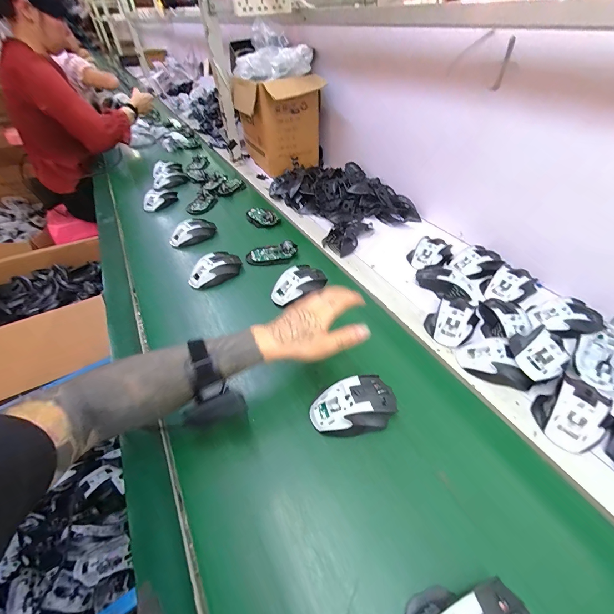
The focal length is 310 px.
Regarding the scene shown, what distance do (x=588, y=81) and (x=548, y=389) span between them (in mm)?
482

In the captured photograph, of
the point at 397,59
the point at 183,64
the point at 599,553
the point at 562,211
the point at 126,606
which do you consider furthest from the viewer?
the point at 183,64

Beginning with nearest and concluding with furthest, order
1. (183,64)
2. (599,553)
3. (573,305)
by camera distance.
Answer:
(599,553), (573,305), (183,64)

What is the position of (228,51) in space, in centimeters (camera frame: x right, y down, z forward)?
(-25.5, -82.8, 101.1)

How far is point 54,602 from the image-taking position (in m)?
0.637

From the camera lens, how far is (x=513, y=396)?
1.437ft

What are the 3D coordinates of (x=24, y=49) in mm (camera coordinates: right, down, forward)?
(-741, -676, 818)

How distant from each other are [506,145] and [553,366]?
0.430 meters

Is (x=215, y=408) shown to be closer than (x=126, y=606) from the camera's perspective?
Yes

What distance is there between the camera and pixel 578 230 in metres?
0.570

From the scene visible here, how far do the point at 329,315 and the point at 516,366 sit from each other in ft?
0.887

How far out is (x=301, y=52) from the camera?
855 millimetres

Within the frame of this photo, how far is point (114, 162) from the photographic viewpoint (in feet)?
3.862

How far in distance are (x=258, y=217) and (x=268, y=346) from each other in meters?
0.542

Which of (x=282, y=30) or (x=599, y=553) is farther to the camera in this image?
(x=282, y=30)

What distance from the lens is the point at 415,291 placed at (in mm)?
613

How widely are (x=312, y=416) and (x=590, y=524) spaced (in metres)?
0.329

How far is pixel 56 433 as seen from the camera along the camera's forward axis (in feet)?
0.891

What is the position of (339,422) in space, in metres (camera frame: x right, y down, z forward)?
(0.042, 0.149, 0.404)

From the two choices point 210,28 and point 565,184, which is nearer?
point 565,184

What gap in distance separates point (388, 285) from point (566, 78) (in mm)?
429

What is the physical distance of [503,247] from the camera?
0.656 m

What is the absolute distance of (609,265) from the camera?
54.1 centimetres
